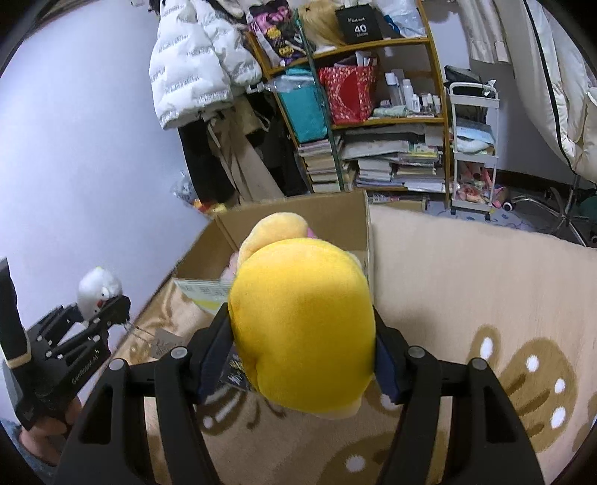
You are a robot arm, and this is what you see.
Question: Please estimate how far the spot at pixel [439, 75] lies from the spot at pixel [295, 393].
(1) 196.5 cm (2) 20.4 cm (3) 43.5 cm (4) 92.4 cm
Answer: 4

Question: How far is the spot at pixel [295, 393] from where the picture was taken?
(1) 8.9 cm (2) 5.8 cm
Answer: 1

Question: Roughly how much farther back than the spot at pixel [215, 404] is the spot at pixel [290, 70]?
(1) 48.6 cm (2) 30.1 cm
Answer: 1

